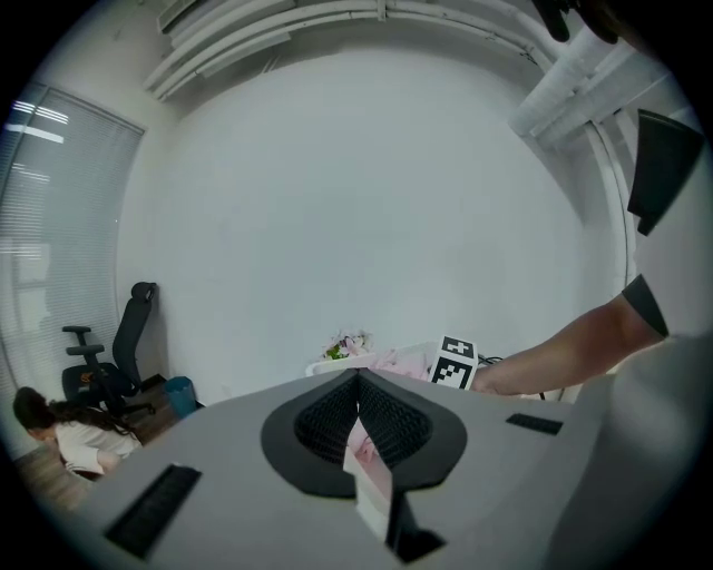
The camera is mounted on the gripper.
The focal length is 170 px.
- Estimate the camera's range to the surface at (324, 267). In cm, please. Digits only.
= 63.4
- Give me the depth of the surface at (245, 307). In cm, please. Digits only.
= 68.2
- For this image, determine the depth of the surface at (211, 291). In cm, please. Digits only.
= 68.8
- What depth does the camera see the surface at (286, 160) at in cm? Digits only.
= 59.8
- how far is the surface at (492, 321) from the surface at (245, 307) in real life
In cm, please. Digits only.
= 107.6
